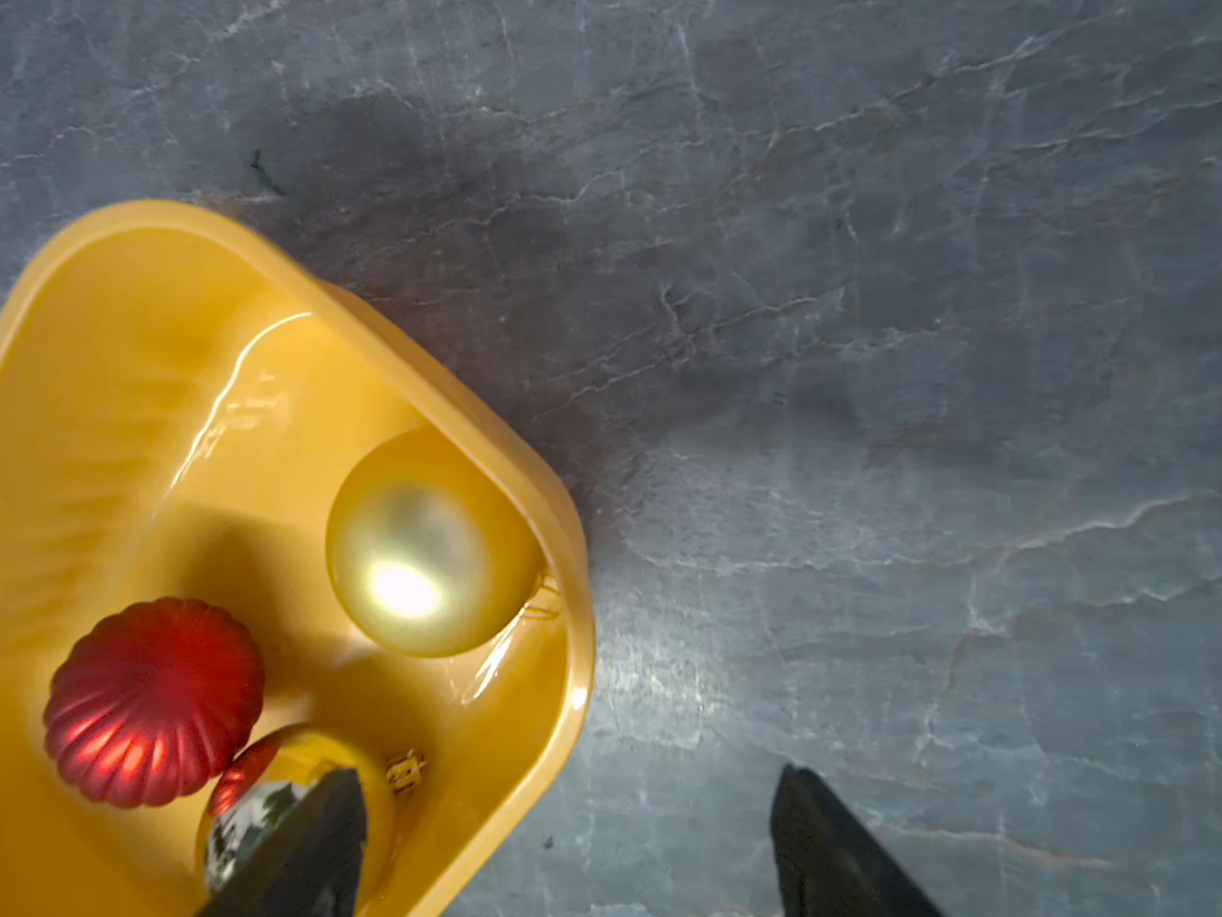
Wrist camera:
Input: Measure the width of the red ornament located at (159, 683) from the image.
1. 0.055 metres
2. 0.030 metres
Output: 1
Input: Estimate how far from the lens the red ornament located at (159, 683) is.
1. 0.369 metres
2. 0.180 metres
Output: 2
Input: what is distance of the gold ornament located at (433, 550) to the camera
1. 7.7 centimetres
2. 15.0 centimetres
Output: 2
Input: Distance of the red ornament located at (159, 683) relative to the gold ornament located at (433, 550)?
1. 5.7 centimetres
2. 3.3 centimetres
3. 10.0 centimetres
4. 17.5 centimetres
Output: 3
